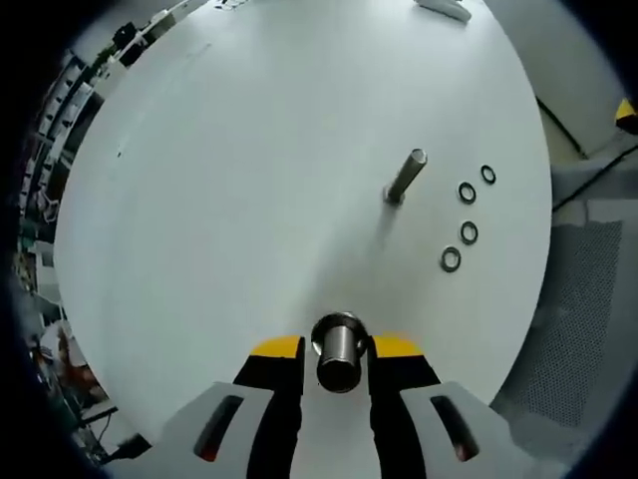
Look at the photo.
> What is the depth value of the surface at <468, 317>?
Depth: 138 millimeters.
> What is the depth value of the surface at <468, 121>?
Depth: 156 millimeters.
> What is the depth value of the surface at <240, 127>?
Depth: 166 millimeters.
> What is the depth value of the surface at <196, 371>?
Depth: 144 millimeters.
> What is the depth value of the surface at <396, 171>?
Depth: 153 millimeters.
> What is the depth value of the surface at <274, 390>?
Depth: 61 millimeters.
